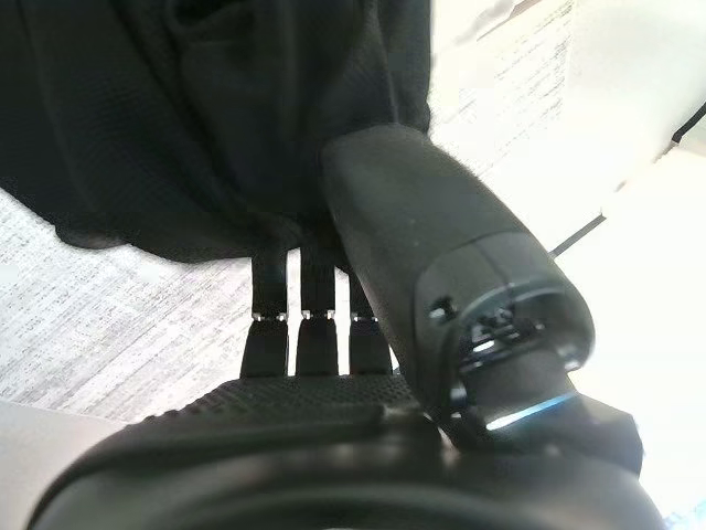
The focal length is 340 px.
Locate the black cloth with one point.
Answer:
(186, 110)

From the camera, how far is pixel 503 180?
177.4 cm

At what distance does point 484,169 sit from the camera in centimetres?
162.9
